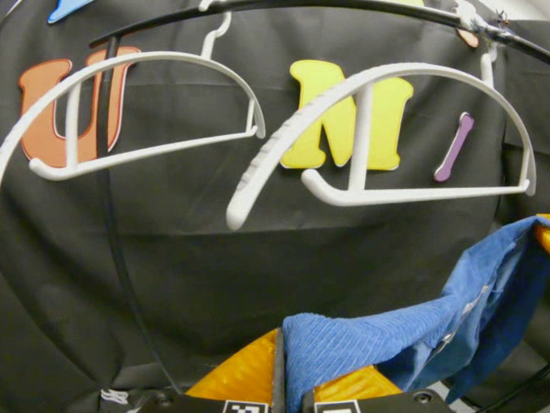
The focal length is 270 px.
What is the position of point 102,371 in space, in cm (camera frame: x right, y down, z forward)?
(-64.8, 66.3, 63.2)

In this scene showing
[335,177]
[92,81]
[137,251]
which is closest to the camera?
[92,81]

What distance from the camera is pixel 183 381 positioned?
78.8 centimetres

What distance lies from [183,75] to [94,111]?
19.3 cm

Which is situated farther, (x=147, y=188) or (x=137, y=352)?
(x=137, y=352)

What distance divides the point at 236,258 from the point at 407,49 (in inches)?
30.13

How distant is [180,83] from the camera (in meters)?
0.442

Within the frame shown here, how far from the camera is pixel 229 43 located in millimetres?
434

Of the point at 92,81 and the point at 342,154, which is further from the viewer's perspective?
the point at 342,154

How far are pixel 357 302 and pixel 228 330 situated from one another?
443mm

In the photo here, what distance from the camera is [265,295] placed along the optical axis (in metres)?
0.700

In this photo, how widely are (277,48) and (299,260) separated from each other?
578mm

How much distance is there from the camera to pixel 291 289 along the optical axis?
71.6cm

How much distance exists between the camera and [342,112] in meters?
0.564

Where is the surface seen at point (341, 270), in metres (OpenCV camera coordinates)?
(0.192, 0.212, 0.738)

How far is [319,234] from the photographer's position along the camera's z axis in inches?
26.21

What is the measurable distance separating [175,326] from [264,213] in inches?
18.41

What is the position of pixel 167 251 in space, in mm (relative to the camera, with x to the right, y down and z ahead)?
(-250, 115, 570)

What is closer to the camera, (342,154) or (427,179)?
(342,154)

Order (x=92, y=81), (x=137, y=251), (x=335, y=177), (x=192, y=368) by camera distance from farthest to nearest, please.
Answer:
(x=192, y=368) > (x=335, y=177) > (x=137, y=251) > (x=92, y=81)

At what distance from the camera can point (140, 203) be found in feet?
1.676

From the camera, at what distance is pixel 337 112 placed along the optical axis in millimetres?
561

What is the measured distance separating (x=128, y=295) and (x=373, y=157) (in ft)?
2.100
